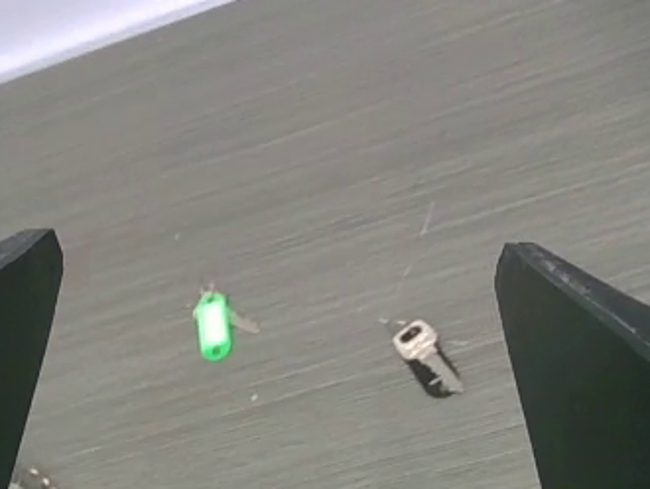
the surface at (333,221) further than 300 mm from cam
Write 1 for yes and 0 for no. 1
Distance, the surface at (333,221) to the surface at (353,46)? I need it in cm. 17.6 cm.
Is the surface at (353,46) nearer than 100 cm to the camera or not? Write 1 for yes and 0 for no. 1
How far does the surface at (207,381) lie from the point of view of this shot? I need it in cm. 50.6 cm.
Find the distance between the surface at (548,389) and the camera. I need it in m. 0.126 m.
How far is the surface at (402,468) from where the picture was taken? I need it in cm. 44.2 cm.
